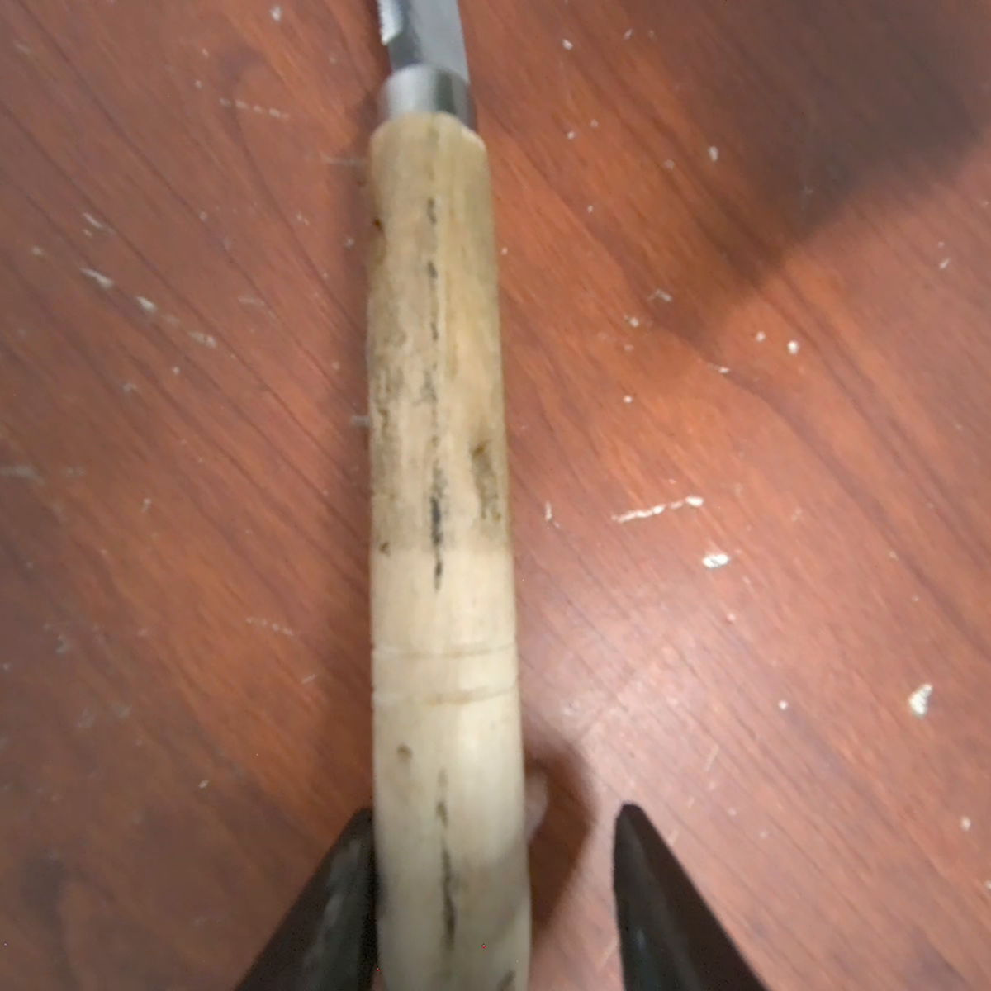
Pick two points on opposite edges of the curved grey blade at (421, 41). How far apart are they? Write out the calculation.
Physical size ≈ 1.4 cm
Endpoints: (382, 41), (463, 41)
Apparent size = 463 − 382 = 81 px
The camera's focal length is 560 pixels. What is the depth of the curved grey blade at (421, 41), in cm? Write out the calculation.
Distance = focal length × physical size / apparent size = 560 × 1.4 / 81 = 9.7 cm
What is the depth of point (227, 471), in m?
0.10
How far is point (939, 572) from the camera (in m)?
0.12
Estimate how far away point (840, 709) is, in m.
0.12
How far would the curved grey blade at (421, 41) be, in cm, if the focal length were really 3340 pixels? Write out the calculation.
Distance = focal length × physical size / apparent size = 3340 × 1.4 / 81 = 57.7 cm
